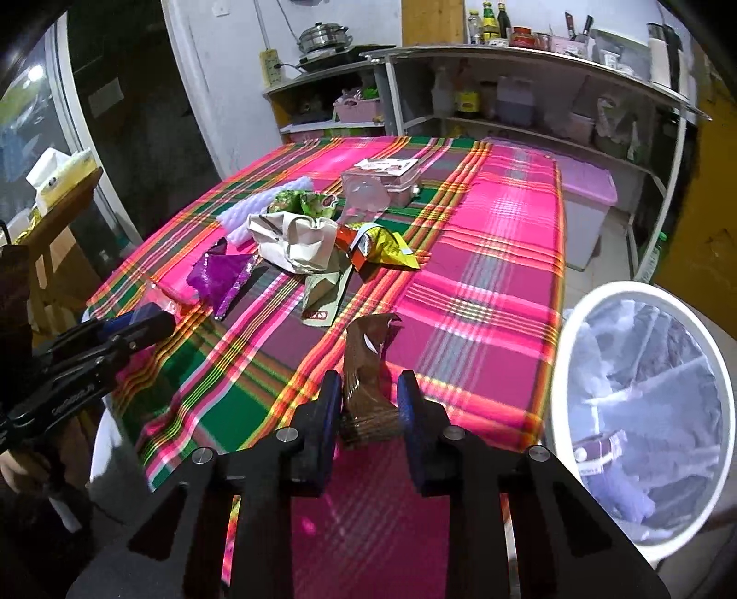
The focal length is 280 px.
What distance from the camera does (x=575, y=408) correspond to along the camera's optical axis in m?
0.256

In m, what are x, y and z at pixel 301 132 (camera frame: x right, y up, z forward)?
(-0.338, 0.925, 1.251)

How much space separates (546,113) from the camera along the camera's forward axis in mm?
741

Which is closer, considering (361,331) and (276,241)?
(361,331)

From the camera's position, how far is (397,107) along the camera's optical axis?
2.830 feet

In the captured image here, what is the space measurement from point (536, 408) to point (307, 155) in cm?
53.2

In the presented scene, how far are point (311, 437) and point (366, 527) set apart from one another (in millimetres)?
65

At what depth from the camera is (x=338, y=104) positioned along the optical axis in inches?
37.51

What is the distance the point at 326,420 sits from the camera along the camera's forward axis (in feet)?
0.289

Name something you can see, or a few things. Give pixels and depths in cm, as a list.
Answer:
- crumpled paper bag (295, 242): 18.9 cm
- yellow snack packet (383, 244): 19.4 cm
- purple packet (221, 277): 21.0 cm
- brown wrapper (369, 369): 12.9 cm

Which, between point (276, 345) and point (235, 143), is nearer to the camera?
point (276, 345)

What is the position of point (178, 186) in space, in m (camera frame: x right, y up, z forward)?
(-2.063, 1.357, 2.404)

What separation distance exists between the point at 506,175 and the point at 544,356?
254 millimetres

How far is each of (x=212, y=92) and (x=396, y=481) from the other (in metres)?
1.555

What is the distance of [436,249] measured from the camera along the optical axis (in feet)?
0.707

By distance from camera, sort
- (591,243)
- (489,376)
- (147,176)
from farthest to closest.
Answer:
(147,176)
(591,243)
(489,376)

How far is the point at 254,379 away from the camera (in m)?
0.166

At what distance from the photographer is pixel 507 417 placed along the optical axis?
12.3 cm
